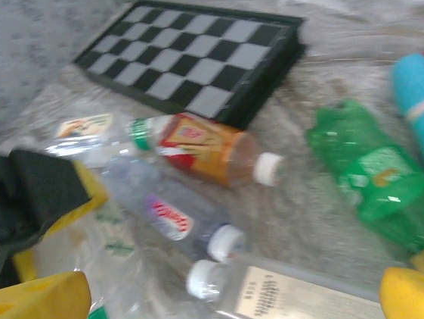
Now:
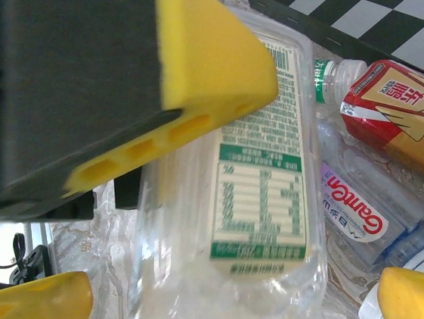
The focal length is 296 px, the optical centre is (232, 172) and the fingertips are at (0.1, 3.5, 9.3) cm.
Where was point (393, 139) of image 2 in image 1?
[193, 164]
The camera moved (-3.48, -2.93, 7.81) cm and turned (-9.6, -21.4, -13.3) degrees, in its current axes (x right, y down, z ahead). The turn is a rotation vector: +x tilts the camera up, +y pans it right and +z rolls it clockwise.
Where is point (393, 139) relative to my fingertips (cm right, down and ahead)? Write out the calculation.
Match in image 1: (193, 164)
Lens distortion: small
Without the rotation = (193, 164) rotated by (9.6, 21.4, 13.3) degrees = (314, 117)
Shift in x = 314 − 393 = -79 px
Pixels from centre = 314 − 232 = 82 px
Depth = (focal length × move right − pixels from centre × move ahead) ÷ shift = (296 × (-3.48) − 82 × 7.81) ÷ (-79) = (-1030.08 − 640.42) ÷ (-79) = -1670.5 ÷ (-79) = 21.1 cm
Right of the camera = (x − centre x) × depth ÷ focal length = (393 − 232) × 21.1 ÷ 296 = 11.5 cm
Down from the camera = (y − centre y) × depth ÷ focal length = (139 − 172) × 21.1 ÷ 296 = -2.4 cm
From the fingertips = (right, down, depth) − fingertips = (11.5, -2.4, 21.1) − (0.1, 3.5, 9.3) = (11.4, -5.9, 11.8) cm
Between the fingers? no
